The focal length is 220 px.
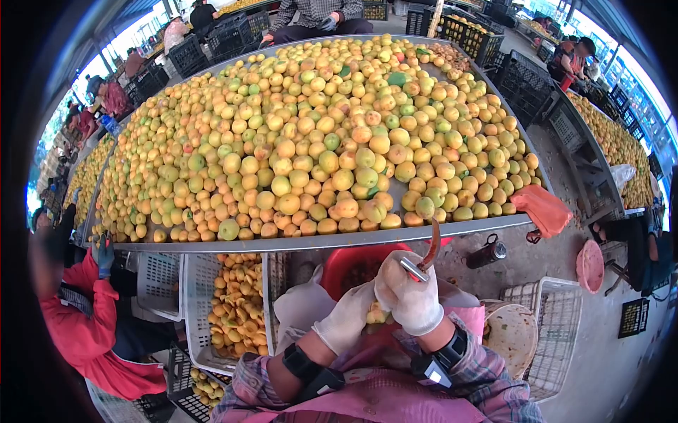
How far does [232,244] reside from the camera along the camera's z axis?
43.5cm

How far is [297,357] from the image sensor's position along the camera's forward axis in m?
0.245

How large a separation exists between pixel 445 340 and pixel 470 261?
67.6 cm

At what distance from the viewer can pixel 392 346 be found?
38.1 cm

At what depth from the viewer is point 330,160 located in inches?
18.63

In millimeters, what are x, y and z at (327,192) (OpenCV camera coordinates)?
(-67, -49, 492)

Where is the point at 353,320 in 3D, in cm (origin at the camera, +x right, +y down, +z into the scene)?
(-0.4, 14.4, 26.7)

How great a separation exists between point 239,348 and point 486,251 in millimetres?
950

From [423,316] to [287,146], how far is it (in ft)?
1.526

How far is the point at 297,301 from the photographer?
378 millimetres

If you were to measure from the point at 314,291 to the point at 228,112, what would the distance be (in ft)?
1.874

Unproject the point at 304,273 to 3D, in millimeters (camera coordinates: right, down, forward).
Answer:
(-207, 236, 816)

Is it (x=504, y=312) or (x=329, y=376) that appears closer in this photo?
(x=329, y=376)

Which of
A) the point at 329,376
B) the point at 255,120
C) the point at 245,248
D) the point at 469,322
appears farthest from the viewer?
the point at 255,120

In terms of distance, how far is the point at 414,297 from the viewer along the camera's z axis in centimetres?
21.0

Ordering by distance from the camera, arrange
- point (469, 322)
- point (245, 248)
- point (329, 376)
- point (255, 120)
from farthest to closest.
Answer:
point (255, 120) → point (245, 248) → point (469, 322) → point (329, 376)

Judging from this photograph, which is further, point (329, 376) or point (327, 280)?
point (327, 280)

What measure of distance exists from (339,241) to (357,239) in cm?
3.7

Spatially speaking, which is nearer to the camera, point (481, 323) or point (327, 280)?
point (481, 323)

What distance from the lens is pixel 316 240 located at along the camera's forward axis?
1.401ft

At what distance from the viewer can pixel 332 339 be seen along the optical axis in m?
0.257

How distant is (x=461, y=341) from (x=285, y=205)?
0.416 metres

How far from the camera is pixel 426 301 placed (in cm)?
21.5
